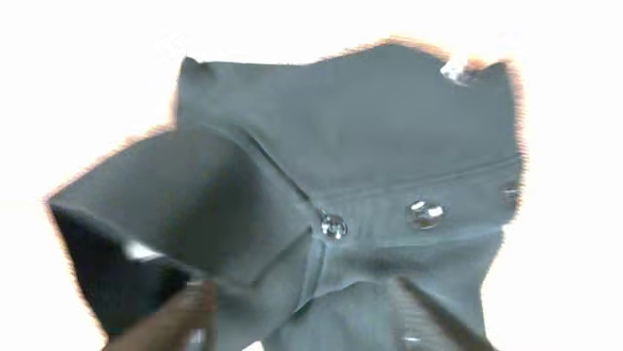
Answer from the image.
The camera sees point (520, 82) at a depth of 17cm.
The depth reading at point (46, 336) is 33cm.
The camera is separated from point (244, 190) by 19cm.
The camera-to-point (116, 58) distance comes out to 24cm.
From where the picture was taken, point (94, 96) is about 25cm away.
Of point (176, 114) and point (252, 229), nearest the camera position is point (252, 229).
